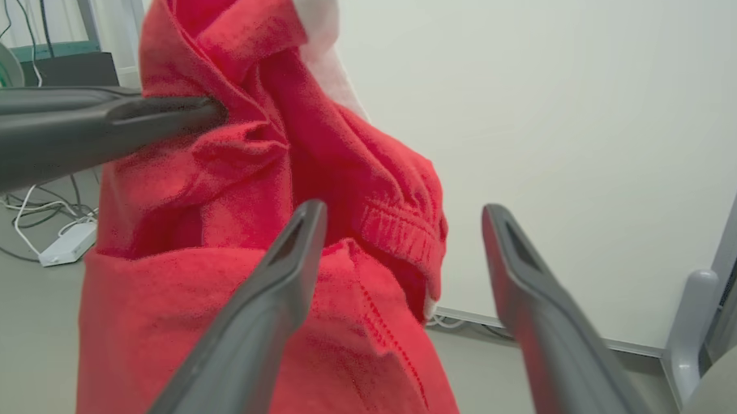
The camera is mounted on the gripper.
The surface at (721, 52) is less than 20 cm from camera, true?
Nope
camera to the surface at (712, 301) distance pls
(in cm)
55.7 cm
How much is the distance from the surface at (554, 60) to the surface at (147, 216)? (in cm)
53.6 cm
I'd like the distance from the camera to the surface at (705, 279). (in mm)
538 mm
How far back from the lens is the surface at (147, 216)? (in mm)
120 mm
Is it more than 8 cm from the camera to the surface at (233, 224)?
Yep
